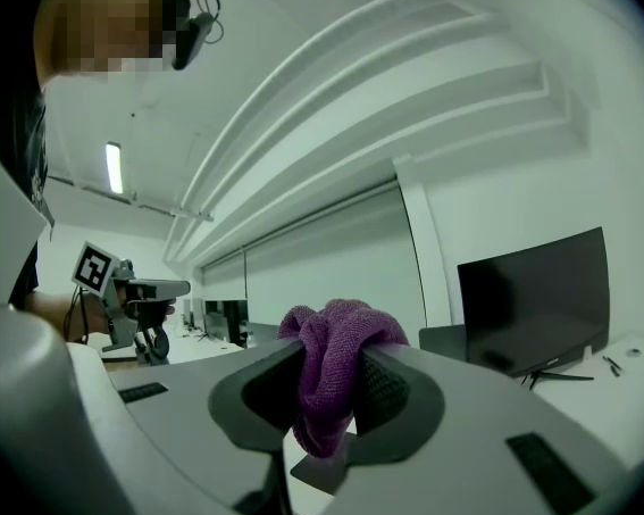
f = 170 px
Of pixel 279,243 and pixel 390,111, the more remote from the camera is pixel 279,243.
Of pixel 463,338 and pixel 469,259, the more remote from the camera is pixel 469,259.
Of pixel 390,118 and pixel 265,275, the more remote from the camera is pixel 265,275.
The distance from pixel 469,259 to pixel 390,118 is 78.5 cm.
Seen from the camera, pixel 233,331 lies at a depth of 207.4 cm.
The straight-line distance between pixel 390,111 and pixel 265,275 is 158.1 cm.
